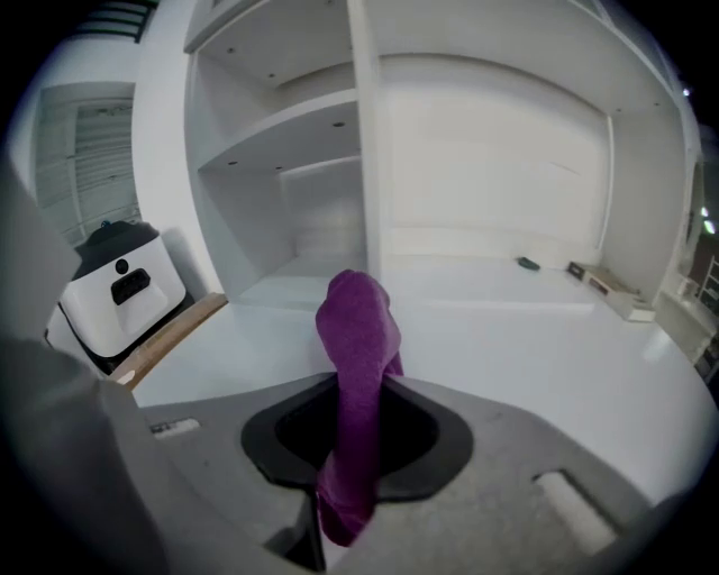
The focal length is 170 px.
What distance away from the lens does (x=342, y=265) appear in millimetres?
355

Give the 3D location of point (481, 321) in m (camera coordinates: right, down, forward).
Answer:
(0.155, 0.043, 0.191)

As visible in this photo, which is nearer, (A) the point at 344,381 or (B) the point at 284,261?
(A) the point at 344,381

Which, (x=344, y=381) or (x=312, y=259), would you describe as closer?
(x=344, y=381)

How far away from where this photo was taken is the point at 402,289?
258 mm

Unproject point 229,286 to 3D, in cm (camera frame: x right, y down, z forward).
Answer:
(-24.0, -0.3, 26.0)

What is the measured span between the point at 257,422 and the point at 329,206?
16.44 inches

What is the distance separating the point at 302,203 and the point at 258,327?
12.58 inches

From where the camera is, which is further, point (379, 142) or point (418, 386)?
point (379, 142)

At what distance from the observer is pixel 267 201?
0.33 metres

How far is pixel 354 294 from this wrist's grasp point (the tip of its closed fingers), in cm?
4.9

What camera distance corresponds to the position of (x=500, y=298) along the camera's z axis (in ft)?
0.70

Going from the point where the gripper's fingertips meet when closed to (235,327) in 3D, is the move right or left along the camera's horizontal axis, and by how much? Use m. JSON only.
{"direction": "left", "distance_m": 0.185}

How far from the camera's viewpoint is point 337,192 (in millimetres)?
360

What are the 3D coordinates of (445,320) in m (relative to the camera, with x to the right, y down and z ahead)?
(0.107, 0.041, 0.202)

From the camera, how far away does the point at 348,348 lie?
0.10 m

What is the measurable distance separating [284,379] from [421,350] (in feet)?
0.47

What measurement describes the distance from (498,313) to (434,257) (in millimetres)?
201

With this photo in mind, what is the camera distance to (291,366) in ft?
0.53

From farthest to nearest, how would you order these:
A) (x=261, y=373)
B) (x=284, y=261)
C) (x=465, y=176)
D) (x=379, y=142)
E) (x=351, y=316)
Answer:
1. (x=284, y=261)
2. (x=465, y=176)
3. (x=261, y=373)
4. (x=379, y=142)
5. (x=351, y=316)

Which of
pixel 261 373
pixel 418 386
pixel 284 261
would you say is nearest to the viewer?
pixel 418 386

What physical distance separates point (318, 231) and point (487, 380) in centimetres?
43.4

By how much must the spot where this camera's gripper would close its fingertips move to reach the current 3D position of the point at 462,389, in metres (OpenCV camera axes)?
(0.095, 0.036, 0.017)

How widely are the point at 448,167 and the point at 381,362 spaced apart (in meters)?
0.41

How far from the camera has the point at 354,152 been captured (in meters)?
0.28

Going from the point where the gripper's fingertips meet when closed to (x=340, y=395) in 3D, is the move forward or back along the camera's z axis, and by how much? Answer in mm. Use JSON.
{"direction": "back", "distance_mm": 18}

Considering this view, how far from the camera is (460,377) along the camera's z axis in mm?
133
